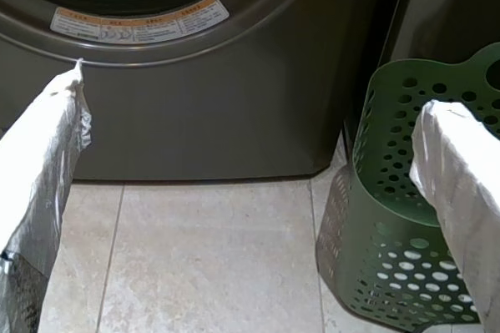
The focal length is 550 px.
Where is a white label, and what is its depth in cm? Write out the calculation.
Location: (152, 29)
Edges: (52, 29), (228, 15)
Size in pixels = sqrt((228 - 52)**2 + (29 - 15)**2) = 177 px
Actual size ~ 24.5 cm
Distance = focal length * actual size / size in pixels = 550 * 24.5 / 177 = 76.1 cm
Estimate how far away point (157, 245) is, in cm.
91.3
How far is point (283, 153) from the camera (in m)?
0.930
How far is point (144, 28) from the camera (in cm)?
75.9
